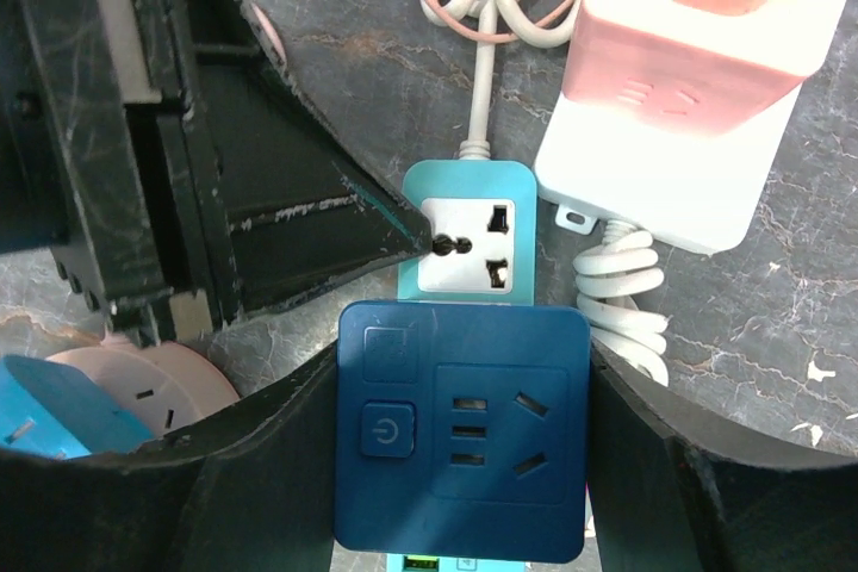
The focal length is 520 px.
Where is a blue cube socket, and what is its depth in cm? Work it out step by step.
Location: (464, 396)
Opposite edges: (337, 427), (585, 435)
Span in pixels = √((585 − 337)² + (435 − 427)²) = 248 px
Real span ≈ 5.6 cm
Distance from the camera = focal length × real span / span in pixels = 520 × 5.6 / 248 = 11.7 cm
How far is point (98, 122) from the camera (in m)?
0.087
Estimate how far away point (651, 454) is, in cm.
8.4
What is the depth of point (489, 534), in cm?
11.3
